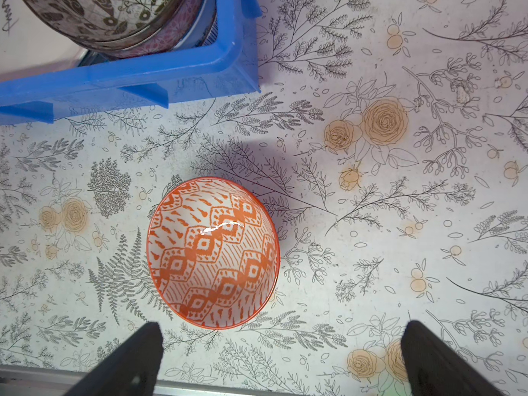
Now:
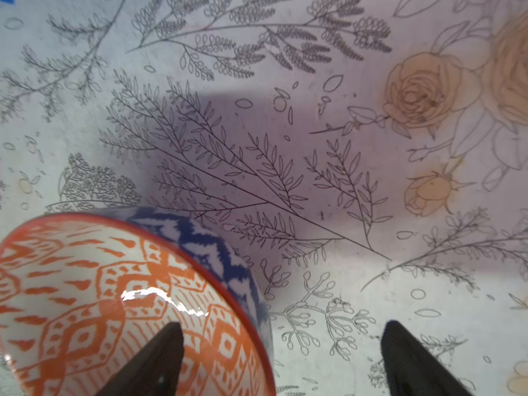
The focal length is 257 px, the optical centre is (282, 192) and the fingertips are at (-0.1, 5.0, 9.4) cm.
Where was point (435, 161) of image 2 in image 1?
[349, 163]
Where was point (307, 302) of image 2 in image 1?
[297, 247]
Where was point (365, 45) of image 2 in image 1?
[313, 118]
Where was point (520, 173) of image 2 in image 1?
[385, 166]
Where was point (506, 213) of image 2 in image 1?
[384, 185]
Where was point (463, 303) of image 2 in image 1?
[376, 236]
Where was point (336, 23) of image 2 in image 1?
[301, 110]
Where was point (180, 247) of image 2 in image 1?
[248, 199]
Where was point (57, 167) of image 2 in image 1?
[164, 183]
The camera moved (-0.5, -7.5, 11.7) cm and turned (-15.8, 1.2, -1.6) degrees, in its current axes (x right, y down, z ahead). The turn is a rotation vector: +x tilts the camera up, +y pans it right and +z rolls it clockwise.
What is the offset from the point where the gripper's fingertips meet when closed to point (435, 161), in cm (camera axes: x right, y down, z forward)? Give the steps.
In image 1: (349, 163)
Lens distortion: small
Corrected for the turn = (349, 163) rotated by (15.8, -1.2, 1.6) degrees = (350, 89)
Shift in x = 350 − 435 = -85 px
Pixels from centre = 350 − 282 = 68 px
Depth = (focal length × move right − pixels from centre × move ahead) / shift = (257 × (-0.5) − 68 × 11.7) / (-85) = (-128.5 − 795.6) / (-85) = -924.1 / (-85) = 10.9 cm
Right of the camera = (x − centre x) × depth / focal length = (435 − 282) × 10.9 / 257 = 6.5 cm
Down from the camera = (y − centre y) × depth / focal length = (161 − 192) × 10.9 / 257 = -1.3 cm
From the fingertips = (right, down, depth) − fingertips = (6.5, -1.3, 10.9) − (-0.1, 5.0, 9.4) = (6.6, -6.3, 1.5) cm
If I closed now, would that point be between the fingertips? no
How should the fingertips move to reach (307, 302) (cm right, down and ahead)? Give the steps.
In image 1: (297, 247)
Lens distortion: small
Corrected for the turn = (297, 247) rotated by (15.8, -1.2, 1.6) degrees = (291, 176)
Shift in y = 176 − 302 = -126 px
Pixels from centre = 176 − 192 = -16 px
Depth = (focal length × move down − pixels from centre × move ahead) / shift = (257 × (-7.5) − (-16) × 11.7) / (-126) = (-1927.5 − (-187.2)) / (-126) = -1740.3 / (-126) = 13.8 cm
Right of the camera ≈ 1.3 cm
Down from the camera ≈ 5.6 cm
From the fingertips = (right, down, depth) − fingertips = (1.3, 5.6, 13.8) − (-0.1, 5.0, 9.4) = (1.4, 0.6, 4.4) cm
If I closed now, would that point be between the fingertips? no
